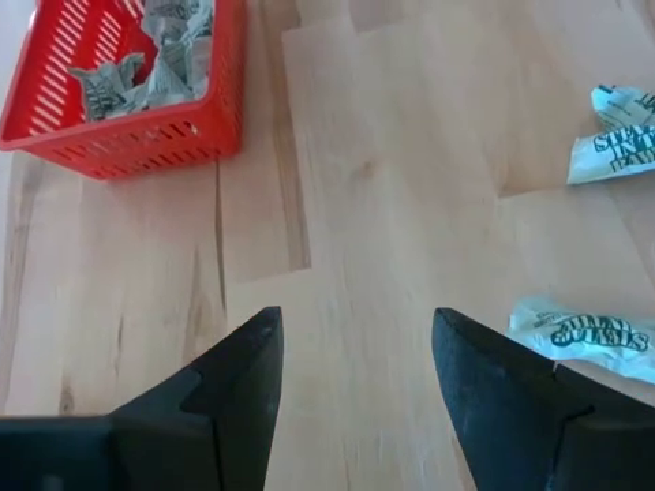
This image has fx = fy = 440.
(1) What translation, sideways and vertical only, points the jaws at the green-and-white packet located at <625, 345>?
Solution: 9.6 centimeters right, then 2.8 centimeters down.
(2) If the end effector travels 8.7 centimeters straight along where it's pointed, does it stop short of the green-and-white packet located at <625, 345>?
Solution: Nope.
(3) Before grasping the red basket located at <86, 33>, should you move the gripper right?
Solution: Nope.
(4) Along the tool's pointing axis, how far past the tip is the red basket?
Solution: Approx. 19.5 centimeters.
